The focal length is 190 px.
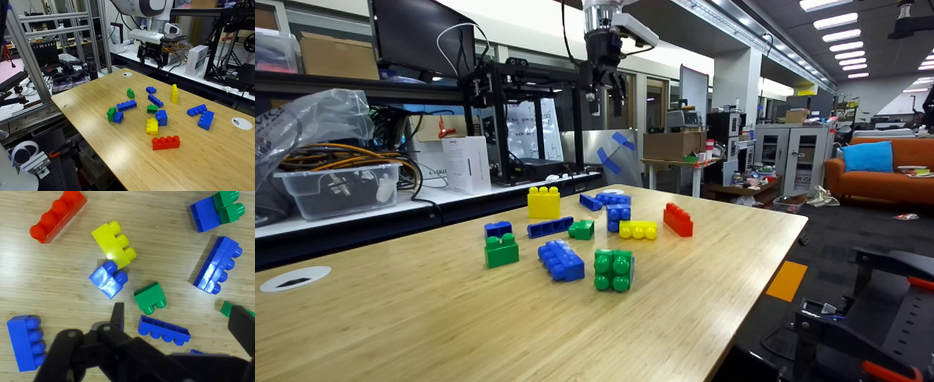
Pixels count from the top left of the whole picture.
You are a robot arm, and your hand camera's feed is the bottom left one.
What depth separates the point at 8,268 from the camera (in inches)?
17.73

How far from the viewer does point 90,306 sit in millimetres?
473

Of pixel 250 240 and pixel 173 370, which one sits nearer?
pixel 173 370

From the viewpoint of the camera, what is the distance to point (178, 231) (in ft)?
1.428

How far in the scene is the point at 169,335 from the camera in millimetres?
455

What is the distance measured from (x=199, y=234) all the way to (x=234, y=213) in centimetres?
8.4

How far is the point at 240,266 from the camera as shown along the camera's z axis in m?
0.453

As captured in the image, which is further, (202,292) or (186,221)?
(202,292)

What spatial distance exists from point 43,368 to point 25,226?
42.1 centimetres

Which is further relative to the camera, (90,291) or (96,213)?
(90,291)

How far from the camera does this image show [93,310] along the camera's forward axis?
0.475 m

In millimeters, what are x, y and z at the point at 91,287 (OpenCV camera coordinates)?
(-84, 2, 462)

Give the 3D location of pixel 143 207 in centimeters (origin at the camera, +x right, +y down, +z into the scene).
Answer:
(3.5, -17.2, 42.3)

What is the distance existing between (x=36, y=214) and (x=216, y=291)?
427mm

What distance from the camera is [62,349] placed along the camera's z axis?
9.7 centimetres

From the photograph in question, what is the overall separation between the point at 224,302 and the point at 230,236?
161 millimetres

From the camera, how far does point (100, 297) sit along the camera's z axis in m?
0.468

